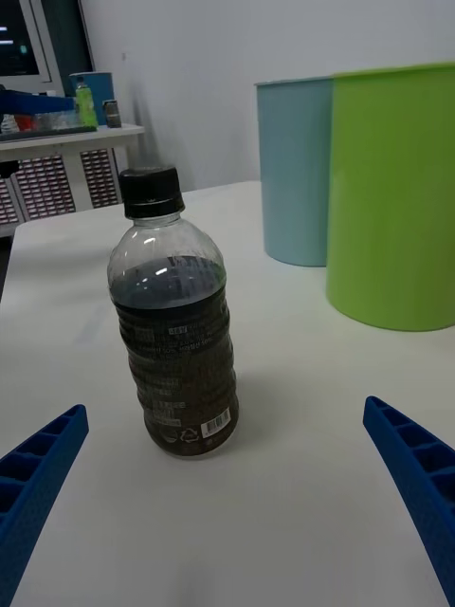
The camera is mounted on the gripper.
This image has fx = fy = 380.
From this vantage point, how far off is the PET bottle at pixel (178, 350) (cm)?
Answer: 20.7 centimeters.
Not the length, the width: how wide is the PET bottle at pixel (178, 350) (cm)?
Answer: 6.4 centimeters.
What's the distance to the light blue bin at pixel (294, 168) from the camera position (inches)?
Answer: 17.6 inches.
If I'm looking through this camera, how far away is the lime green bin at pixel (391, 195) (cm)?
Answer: 30.9 centimeters.
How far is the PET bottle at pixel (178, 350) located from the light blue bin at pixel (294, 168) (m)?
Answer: 0.327 meters.
